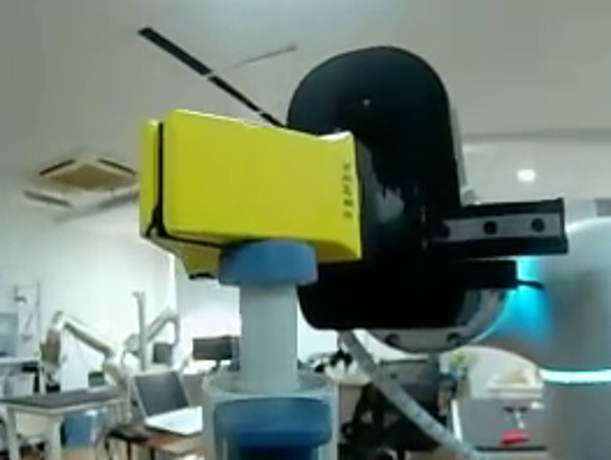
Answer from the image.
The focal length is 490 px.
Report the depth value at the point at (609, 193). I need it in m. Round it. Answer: 4.52 metres
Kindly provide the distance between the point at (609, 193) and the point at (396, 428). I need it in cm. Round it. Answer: 354 centimetres
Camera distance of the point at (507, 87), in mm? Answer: 2886 millimetres
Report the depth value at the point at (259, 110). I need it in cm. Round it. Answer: 325 centimetres
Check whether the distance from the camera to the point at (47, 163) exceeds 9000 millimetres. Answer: no
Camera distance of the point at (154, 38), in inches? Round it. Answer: 90 inches
